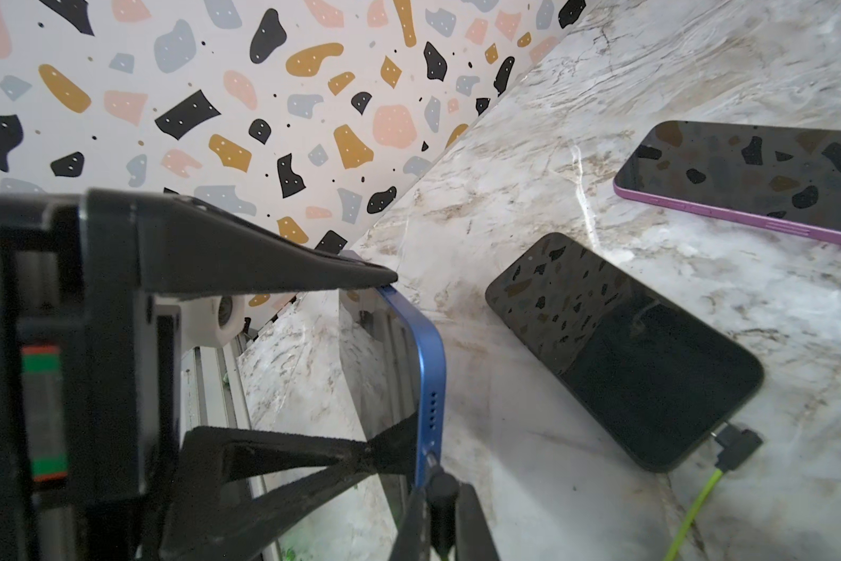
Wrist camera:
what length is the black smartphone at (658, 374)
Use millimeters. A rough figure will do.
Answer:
Around 144 mm long.
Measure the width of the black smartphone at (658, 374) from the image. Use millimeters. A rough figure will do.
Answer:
Close to 70 mm.
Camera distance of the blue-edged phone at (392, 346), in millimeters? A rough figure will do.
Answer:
131 mm or so.
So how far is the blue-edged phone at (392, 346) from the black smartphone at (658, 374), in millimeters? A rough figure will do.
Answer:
approx 135 mm
